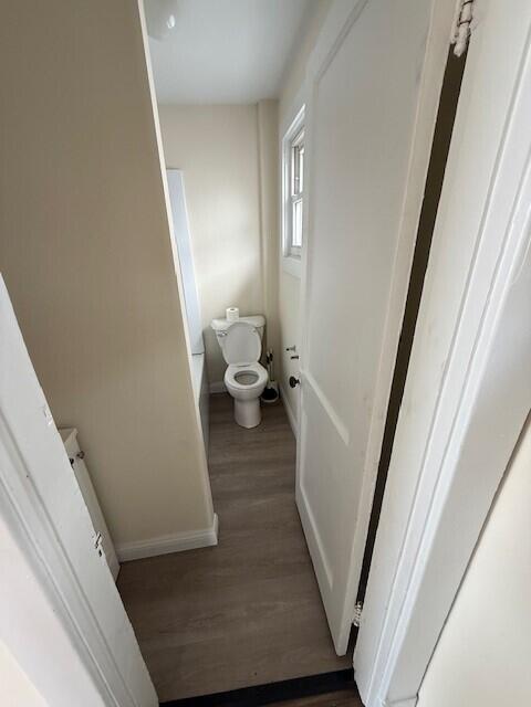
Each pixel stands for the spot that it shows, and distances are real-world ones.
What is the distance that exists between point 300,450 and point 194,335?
60.4 inches

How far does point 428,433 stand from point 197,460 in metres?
1.02

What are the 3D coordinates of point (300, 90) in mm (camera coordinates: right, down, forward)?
(177, -1339, 1489)

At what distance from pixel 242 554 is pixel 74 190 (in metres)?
1.63

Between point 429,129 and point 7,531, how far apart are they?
0.89 metres

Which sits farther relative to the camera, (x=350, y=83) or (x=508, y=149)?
(x=350, y=83)

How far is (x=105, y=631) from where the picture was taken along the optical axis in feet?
2.07

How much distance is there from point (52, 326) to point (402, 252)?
1075mm

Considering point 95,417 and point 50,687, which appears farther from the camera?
point 95,417

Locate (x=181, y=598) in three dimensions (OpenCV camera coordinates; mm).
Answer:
(-361, 1058, 1267)

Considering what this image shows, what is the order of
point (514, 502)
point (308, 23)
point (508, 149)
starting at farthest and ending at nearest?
point (308, 23)
point (514, 502)
point (508, 149)

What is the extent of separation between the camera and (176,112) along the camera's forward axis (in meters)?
2.15

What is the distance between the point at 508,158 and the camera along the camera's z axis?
37 centimetres

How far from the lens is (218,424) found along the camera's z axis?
2432 mm

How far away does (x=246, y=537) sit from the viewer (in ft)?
4.95

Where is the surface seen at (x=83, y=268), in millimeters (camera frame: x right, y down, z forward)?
(-583, -271, 940)

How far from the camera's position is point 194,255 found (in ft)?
8.18

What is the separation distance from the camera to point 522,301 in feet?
1.33

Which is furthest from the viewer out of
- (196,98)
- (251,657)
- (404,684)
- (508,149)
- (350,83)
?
(196,98)

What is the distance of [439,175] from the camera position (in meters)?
0.55

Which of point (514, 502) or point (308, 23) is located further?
point (308, 23)

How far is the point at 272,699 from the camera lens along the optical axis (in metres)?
0.97

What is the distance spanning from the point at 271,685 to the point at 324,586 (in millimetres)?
343
